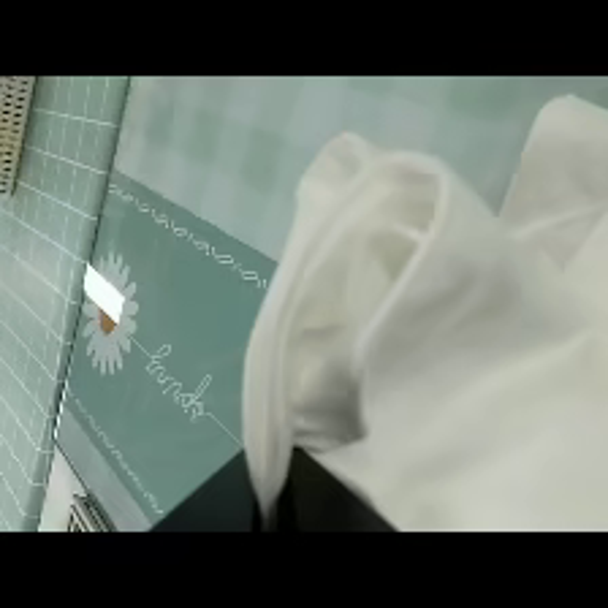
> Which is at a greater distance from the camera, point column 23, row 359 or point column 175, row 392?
point column 23, row 359
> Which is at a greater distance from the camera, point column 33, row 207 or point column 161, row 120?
point column 33, row 207
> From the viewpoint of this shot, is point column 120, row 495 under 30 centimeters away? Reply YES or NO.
NO
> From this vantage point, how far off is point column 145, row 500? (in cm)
roughly 58.3 centimeters
